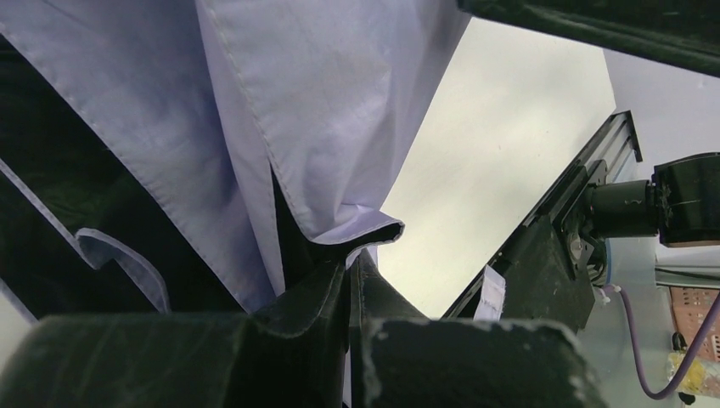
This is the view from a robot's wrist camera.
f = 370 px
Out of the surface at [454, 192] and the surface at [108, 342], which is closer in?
Closer: the surface at [108, 342]
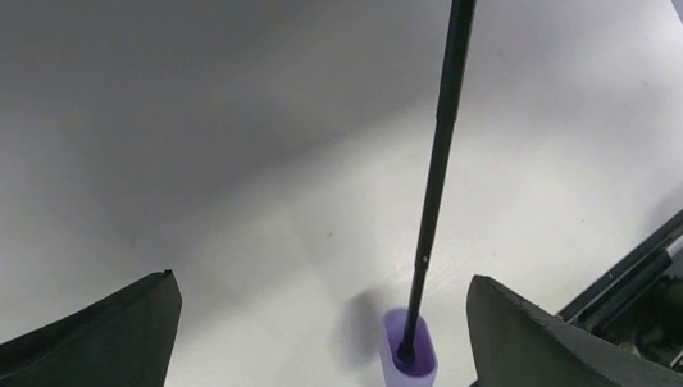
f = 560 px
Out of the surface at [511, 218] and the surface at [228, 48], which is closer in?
Closer: the surface at [228, 48]
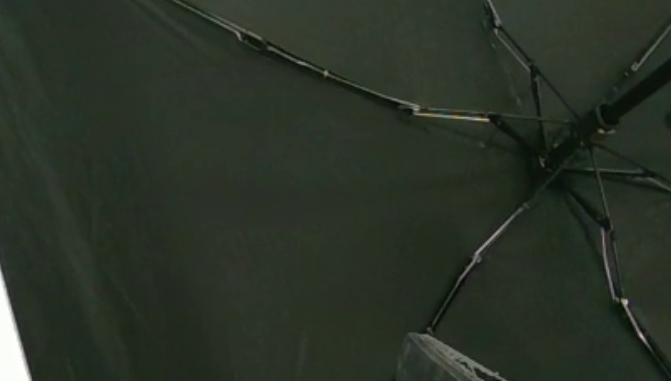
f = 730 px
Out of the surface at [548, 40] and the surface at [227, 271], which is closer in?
Closer: the surface at [227, 271]
